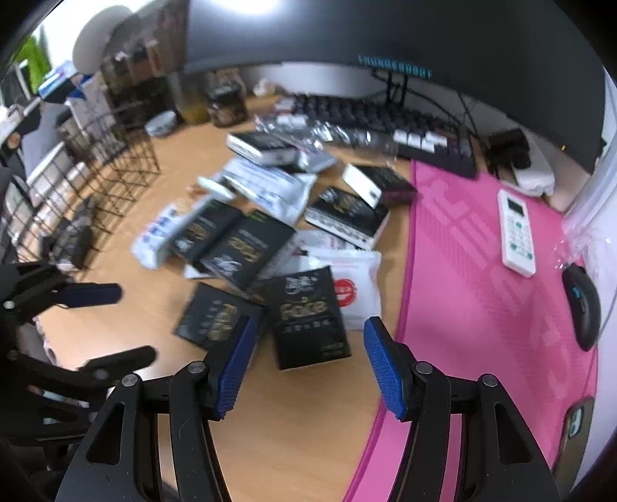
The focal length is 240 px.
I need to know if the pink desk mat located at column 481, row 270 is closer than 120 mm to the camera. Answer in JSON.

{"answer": false}

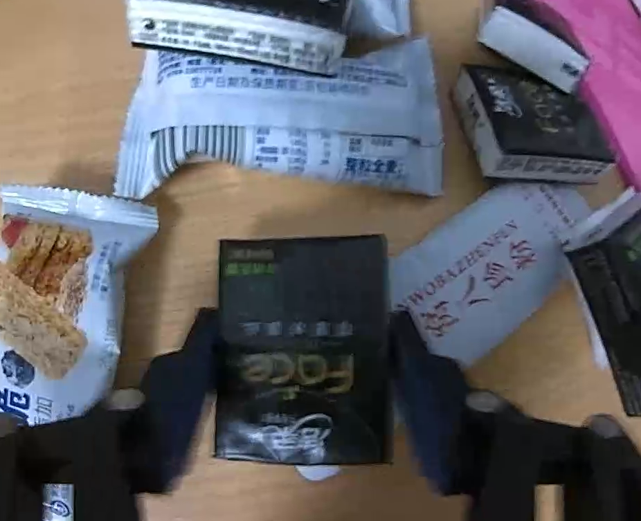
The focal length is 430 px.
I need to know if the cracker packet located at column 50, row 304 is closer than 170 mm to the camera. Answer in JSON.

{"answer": true}

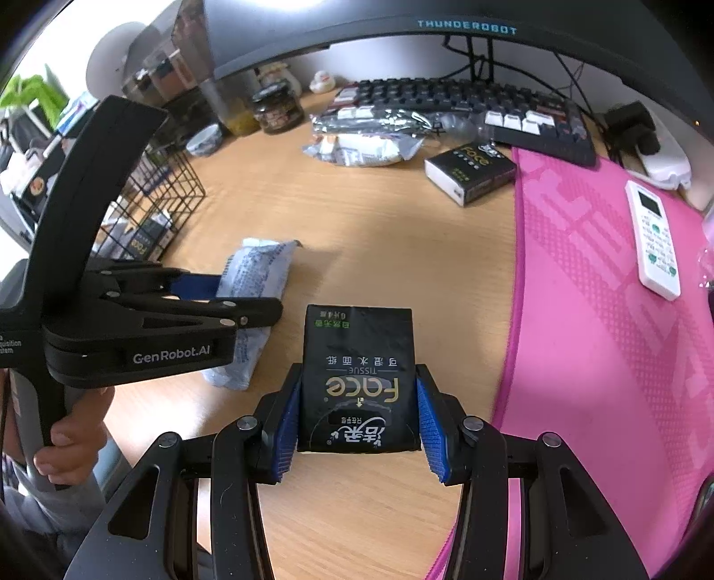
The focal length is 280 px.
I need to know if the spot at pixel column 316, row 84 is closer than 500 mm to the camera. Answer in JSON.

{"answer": true}

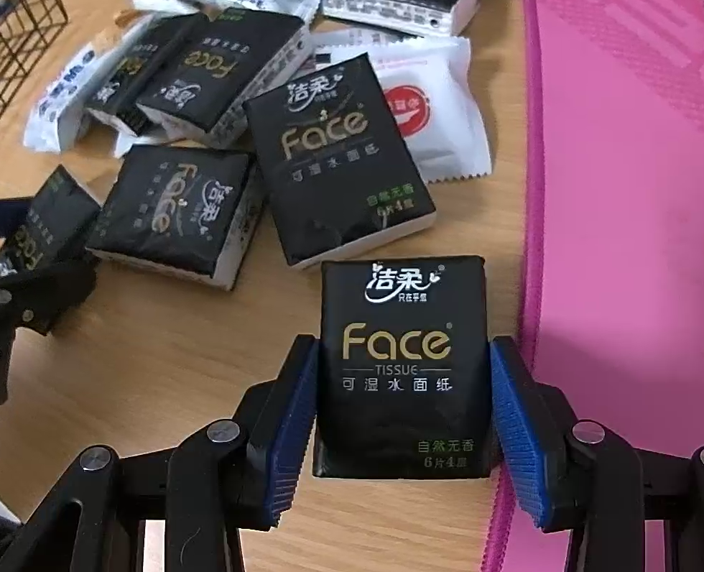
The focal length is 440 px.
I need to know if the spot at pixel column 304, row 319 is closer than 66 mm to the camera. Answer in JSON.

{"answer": false}

